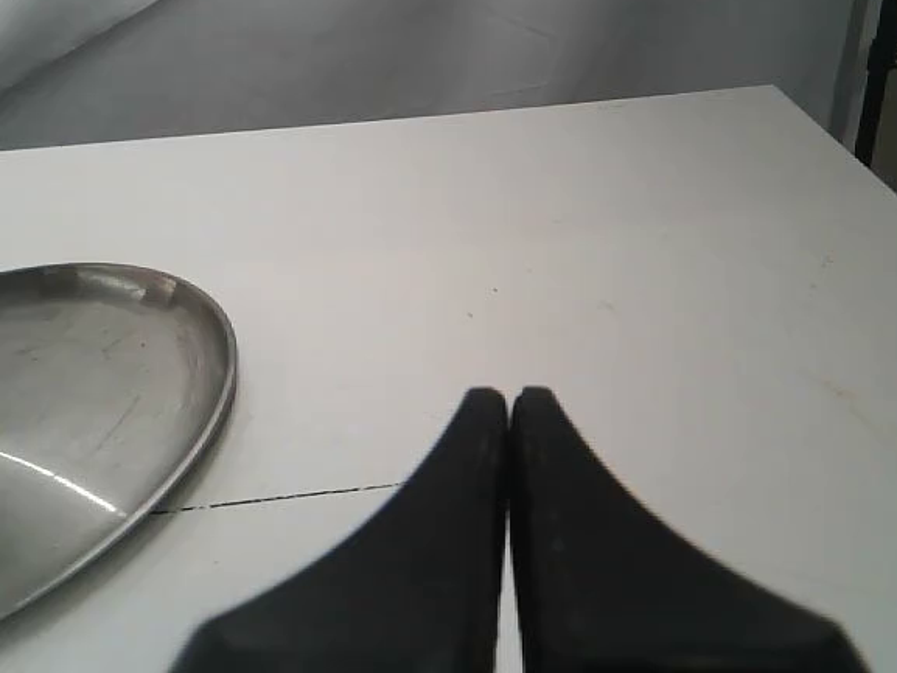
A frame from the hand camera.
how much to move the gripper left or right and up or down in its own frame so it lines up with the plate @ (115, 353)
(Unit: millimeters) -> Left: 206 millimeters; down: 116 millimeters
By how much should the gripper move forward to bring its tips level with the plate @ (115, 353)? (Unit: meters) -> 0.28 meters
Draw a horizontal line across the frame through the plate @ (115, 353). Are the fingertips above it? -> No
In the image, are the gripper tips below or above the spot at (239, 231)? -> Below
